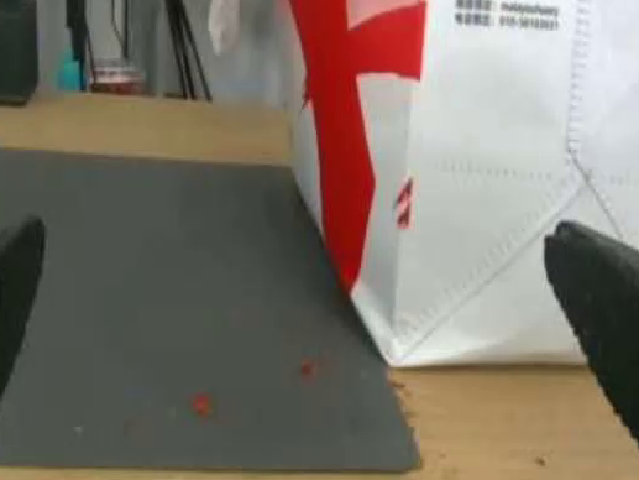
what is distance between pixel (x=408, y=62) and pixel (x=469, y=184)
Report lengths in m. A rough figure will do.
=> 0.06 m
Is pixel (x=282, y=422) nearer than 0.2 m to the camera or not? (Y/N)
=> N
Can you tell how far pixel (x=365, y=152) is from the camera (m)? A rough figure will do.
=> 0.36 m
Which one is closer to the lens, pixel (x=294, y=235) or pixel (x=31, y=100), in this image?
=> pixel (x=294, y=235)
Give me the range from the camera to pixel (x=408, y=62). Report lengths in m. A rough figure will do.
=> 0.33 m
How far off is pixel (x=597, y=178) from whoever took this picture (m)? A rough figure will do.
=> 0.35 m
